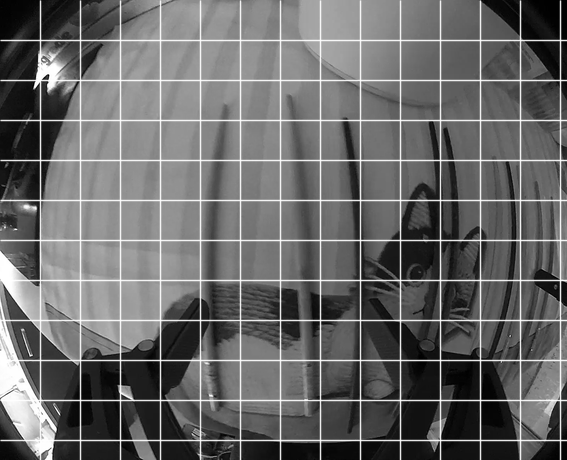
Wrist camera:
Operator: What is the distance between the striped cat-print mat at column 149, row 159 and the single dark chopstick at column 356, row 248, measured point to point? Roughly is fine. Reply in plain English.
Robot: Between the striped cat-print mat at column 149, row 159 and the single dark chopstick at column 356, row 248, the distance is 170 mm.
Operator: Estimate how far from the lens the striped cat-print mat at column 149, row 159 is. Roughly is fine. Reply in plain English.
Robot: Along the camera's viewing axis, the striped cat-print mat at column 149, row 159 is 139 mm out.
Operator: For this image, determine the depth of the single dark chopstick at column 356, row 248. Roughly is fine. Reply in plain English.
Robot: The camera sees the single dark chopstick at column 356, row 248 at a depth of 136 mm.
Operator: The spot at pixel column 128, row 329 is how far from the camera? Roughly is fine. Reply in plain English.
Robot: The z-distance from the camera to the spot at pixel column 128, row 329 is 140 mm.
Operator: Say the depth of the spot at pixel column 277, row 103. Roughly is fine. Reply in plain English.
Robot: By my estimate, the spot at pixel column 277, row 103 is 137 mm from the camera.
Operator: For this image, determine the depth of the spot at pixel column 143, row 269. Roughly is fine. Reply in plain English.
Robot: Measured from the camera, the spot at pixel column 143, row 269 is 140 mm away.
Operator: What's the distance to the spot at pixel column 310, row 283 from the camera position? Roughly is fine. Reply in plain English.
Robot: Measured from the camera, the spot at pixel column 310, row 283 is 138 mm away.
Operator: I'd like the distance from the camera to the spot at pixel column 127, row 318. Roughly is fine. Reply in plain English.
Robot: The range from the camera to the spot at pixel column 127, row 318 is 140 mm.
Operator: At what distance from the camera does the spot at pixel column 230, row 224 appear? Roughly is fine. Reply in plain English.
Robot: The spot at pixel column 230, row 224 is at a depth of 139 mm.
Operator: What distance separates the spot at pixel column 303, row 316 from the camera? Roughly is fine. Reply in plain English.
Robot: By my estimate, the spot at pixel column 303, row 316 is 135 mm from the camera.
